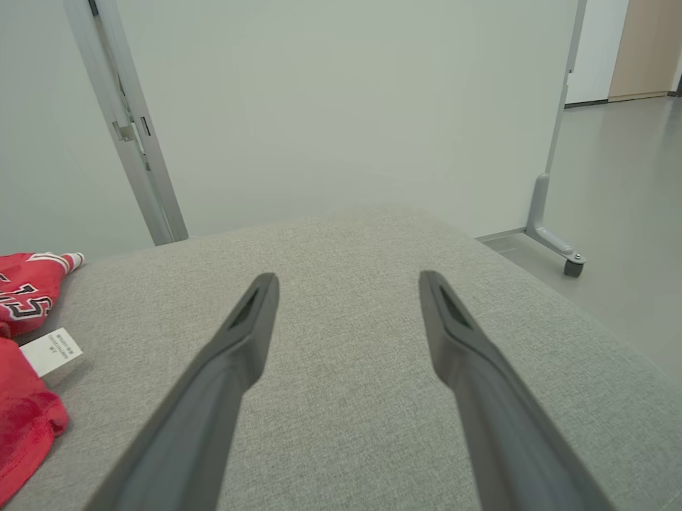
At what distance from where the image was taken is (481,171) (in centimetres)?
94.1

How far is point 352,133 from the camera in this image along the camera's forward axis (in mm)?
789

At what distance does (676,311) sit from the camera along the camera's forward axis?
843 mm

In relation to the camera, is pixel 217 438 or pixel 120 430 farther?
pixel 120 430

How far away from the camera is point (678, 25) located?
9.933ft

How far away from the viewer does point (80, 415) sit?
23.5cm

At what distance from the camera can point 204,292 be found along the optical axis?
355 millimetres

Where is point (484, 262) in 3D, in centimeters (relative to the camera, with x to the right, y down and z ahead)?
(16.4, 0.8, 40.2)

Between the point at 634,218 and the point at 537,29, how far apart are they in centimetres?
87.3

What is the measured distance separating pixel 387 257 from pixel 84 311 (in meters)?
0.321

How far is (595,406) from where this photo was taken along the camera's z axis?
0.238 m

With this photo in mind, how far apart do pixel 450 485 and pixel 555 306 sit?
0.208 m

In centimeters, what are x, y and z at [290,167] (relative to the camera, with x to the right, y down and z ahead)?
(-11.4, -20.0, 78.5)

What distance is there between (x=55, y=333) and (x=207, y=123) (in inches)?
20.84

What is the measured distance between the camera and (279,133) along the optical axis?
0.743 m

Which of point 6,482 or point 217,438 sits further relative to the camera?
point 6,482

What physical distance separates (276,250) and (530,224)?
925 mm

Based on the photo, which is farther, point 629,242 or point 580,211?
point 580,211

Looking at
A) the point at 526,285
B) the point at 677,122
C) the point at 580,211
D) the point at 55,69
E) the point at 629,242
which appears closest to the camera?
the point at 526,285

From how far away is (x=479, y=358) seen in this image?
0.075m

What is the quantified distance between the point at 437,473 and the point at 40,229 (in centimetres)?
83.4

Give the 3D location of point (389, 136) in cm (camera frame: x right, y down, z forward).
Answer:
(11.4, -28.0, 82.0)

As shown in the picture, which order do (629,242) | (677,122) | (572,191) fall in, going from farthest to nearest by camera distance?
(677,122) > (572,191) > (629,242)
